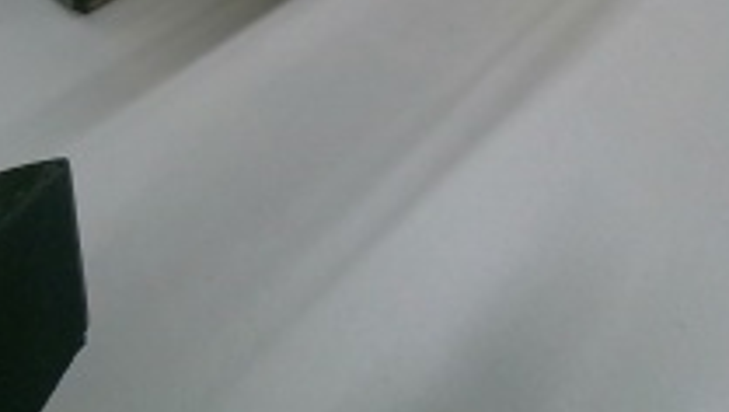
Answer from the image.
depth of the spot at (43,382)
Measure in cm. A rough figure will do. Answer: 8 cm
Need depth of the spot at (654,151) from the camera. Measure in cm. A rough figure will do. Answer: 21 cm
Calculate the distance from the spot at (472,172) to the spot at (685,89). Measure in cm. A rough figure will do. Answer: 8 cm
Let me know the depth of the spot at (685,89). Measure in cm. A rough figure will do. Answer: 22 cm
